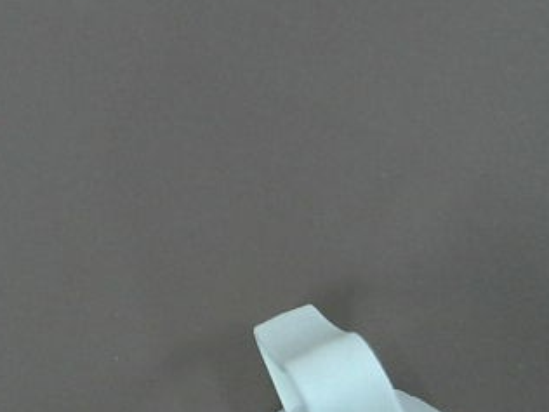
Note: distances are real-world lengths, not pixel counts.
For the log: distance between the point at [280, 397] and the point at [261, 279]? about 1.4 inches
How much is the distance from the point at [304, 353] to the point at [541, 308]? about 4.3 inches
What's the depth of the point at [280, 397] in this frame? about 9.2 inches
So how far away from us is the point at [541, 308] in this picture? about 10.3 inches
